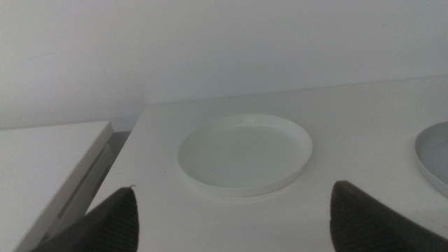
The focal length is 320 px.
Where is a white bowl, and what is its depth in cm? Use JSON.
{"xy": [245, 152], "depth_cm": 45.2}
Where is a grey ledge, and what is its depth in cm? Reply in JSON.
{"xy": [49, 161], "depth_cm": 50.1}
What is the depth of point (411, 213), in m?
0.322
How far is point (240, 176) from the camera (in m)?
0.406
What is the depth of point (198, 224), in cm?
34.5
